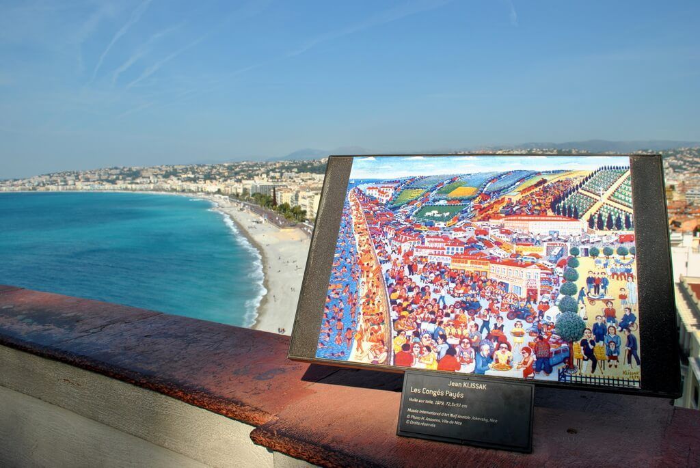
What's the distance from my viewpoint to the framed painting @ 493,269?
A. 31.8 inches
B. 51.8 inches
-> B
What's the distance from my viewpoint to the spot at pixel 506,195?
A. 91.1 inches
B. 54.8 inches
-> B
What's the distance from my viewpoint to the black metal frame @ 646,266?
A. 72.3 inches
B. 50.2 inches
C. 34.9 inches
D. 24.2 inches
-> B
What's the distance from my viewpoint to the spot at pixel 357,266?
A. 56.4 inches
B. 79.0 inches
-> A
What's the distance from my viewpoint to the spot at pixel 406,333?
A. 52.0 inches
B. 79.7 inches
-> A
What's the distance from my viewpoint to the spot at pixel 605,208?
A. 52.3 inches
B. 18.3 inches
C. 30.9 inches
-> A
